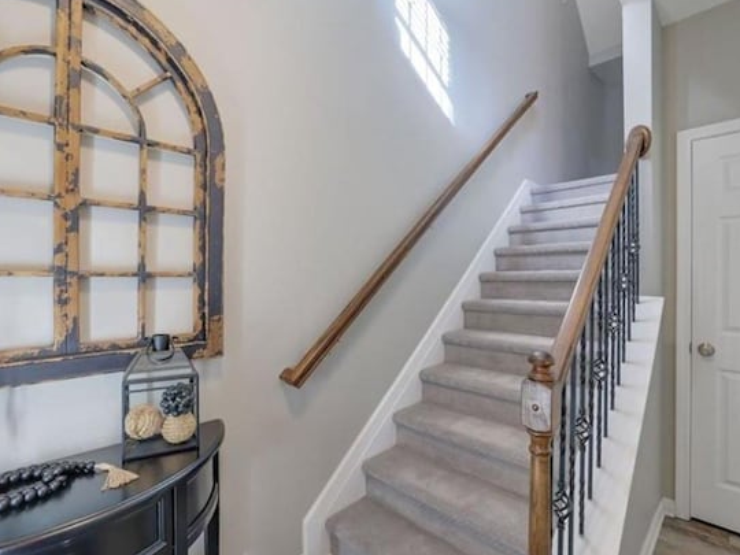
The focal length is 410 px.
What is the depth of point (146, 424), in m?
1.20
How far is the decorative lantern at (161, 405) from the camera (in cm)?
121.6
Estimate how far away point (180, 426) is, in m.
1.20
